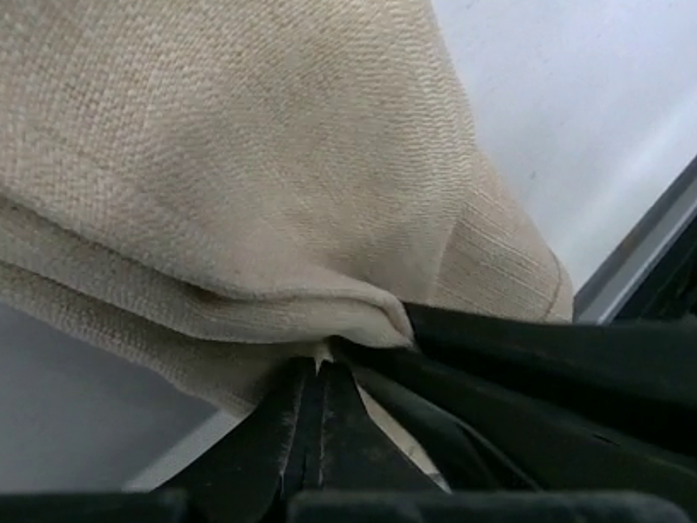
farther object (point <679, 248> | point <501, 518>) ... point <679, 248>
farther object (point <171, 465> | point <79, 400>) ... point <171, 465>
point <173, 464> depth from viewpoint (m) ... 0.140
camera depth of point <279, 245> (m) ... 0.123
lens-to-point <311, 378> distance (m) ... 0.126
